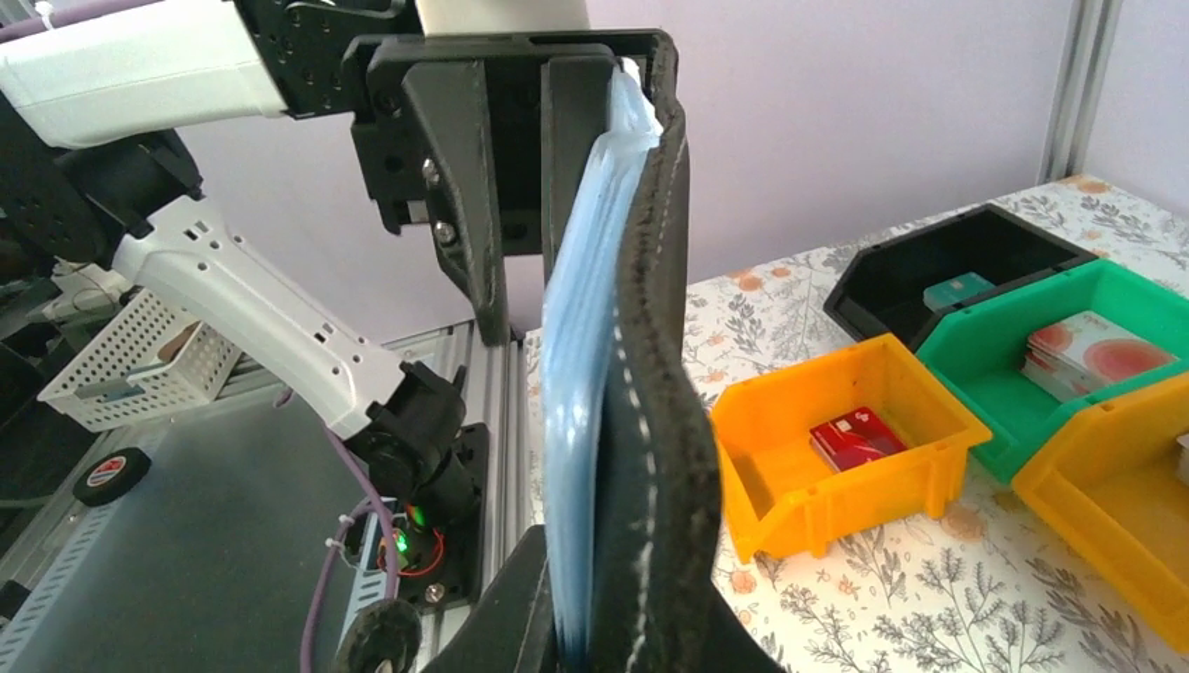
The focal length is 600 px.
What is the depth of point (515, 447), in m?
0.604
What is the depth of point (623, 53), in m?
0.182
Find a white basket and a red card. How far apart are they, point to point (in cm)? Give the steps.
White basket: pixel (110, 398), depth ≈ 79.3 cm
Red card: pixel (855, 440), depth ≈ 47.9 cm
Difference in the image plane ≈ 85.6 cm
Depth difference = 79.3 - 47.9 = 31.4 cm
Total distance = √(difference in the image plane² + depth difference²) = √(85.6² + 31.4²) = 91.2 cm
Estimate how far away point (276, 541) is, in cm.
58.3
